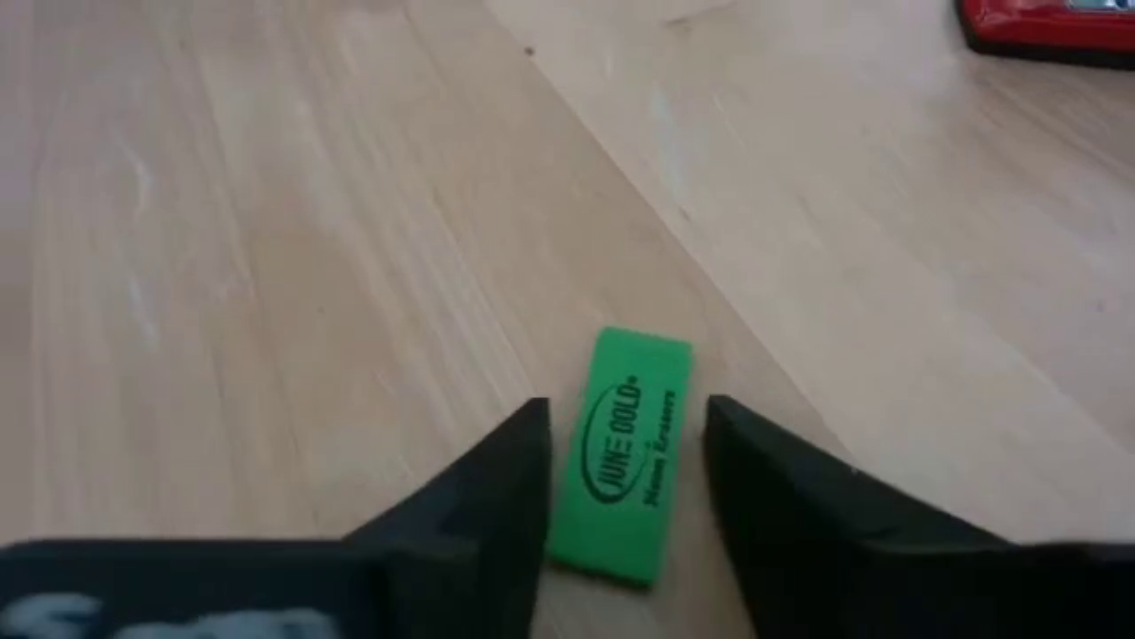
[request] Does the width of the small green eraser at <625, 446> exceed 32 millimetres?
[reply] No.
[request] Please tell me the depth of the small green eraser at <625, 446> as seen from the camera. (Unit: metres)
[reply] 0.097 metres.
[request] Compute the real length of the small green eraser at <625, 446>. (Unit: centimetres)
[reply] 4.2 centimetres.
